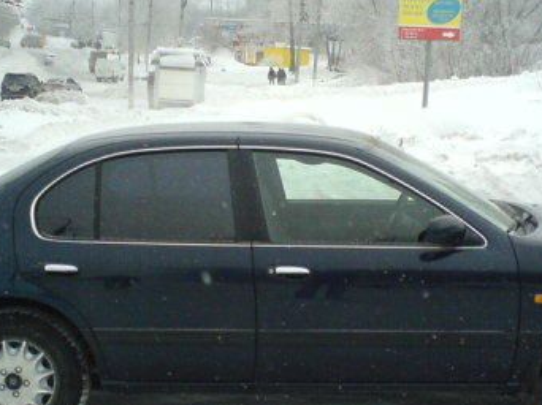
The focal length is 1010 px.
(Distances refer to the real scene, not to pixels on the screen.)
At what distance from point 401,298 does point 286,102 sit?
28.2m

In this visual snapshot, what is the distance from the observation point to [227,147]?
196 inches

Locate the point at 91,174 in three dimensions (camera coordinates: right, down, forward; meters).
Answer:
(-0.88, -0.13, 4.98)

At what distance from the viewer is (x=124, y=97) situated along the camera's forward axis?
152 ft

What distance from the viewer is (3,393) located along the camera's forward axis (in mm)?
4868

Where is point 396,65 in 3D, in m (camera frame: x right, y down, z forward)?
(6.34, -6.88, 50.89)

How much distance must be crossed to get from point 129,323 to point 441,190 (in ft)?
5.38

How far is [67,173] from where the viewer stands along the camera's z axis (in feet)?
16.4

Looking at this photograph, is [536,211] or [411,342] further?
[536,211]

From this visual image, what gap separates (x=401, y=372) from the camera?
4.79m

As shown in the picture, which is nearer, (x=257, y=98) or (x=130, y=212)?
(x=130, y=212)

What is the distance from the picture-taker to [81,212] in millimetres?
4941

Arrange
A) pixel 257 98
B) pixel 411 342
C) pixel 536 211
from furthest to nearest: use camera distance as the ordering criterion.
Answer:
pixel 257 98 > pixel 536 211 > pixel 411 342

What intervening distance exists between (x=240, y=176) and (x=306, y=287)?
0.64m

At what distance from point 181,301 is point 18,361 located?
2.77 ft

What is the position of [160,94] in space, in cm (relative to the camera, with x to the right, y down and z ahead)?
(-401, -395, 3721)

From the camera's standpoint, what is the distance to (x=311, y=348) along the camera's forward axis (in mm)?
4769

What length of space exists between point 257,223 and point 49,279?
102 centimetres

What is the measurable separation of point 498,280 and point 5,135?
18623 millimetres

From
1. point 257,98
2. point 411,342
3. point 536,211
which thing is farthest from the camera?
point 257,98

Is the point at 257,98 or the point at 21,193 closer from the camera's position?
the point at 21,193

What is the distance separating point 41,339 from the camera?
4.84 meters

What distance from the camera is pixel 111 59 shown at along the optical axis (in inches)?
2837
